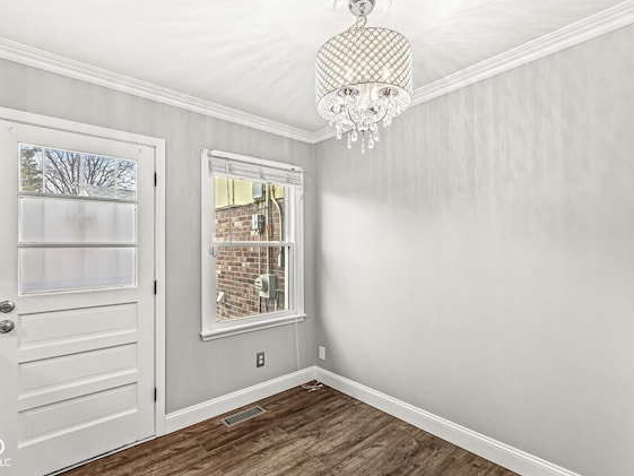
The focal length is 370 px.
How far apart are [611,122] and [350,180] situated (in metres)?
1.79

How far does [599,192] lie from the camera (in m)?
1.90

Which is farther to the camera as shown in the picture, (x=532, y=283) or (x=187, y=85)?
(x=187, y=85)

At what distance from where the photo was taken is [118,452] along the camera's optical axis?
234cm

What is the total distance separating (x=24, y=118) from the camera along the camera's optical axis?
2.05 meters

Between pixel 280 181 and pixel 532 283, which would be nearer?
pixel 532 283

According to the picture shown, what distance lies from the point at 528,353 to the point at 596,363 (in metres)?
0.32

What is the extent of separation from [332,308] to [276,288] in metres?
0.55

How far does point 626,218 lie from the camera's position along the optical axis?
5.98 feet

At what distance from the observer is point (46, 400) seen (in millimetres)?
2114

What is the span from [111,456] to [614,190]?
3.27 m

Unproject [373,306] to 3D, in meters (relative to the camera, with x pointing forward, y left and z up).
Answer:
(3.01, -0.46, -0.57)

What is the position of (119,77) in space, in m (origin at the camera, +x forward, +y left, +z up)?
(2.37, 1.30, 1.05)

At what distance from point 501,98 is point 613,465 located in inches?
80.8

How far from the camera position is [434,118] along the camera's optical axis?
8.54ft

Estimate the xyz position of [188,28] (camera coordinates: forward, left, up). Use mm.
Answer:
(1907, 681, 1101)

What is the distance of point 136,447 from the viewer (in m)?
2.41

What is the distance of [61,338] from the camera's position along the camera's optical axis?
2.17m

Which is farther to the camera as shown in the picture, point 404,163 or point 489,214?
point 404,163

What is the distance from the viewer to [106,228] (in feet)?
7.65

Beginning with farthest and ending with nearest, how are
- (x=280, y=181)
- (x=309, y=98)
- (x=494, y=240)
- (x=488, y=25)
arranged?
1. (x=280, y=181)
2. (x=309, y=98)
3. (x=494, y=240)
4. (x=488, y=25)

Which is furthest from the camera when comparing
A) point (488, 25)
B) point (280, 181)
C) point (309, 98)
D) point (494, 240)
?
point (280, 181)

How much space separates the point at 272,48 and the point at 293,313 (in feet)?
7.34
